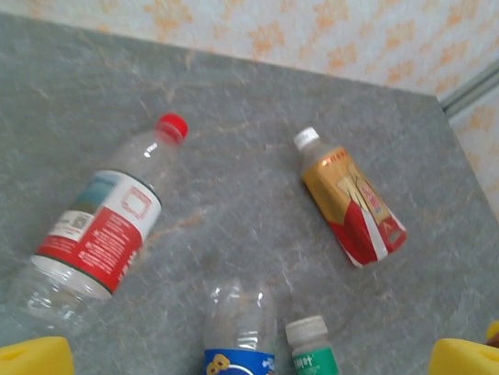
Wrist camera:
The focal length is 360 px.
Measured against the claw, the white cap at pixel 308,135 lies right.
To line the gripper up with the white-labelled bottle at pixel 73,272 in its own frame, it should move 126mm to the left and 73mm down.
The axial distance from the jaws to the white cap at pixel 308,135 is 382mm.
